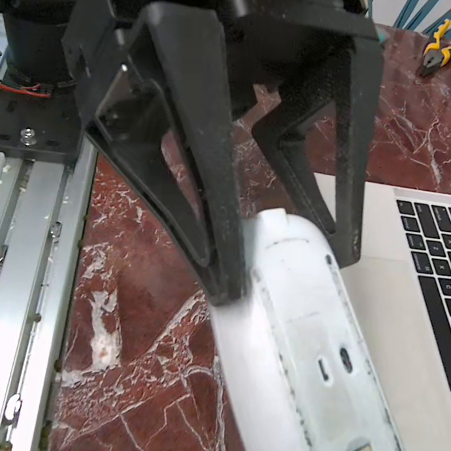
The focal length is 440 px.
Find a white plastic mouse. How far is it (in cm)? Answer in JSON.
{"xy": [314, 423], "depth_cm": 12.8}
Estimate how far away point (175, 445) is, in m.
0.253
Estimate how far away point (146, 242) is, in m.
0.330
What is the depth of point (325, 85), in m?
0.172
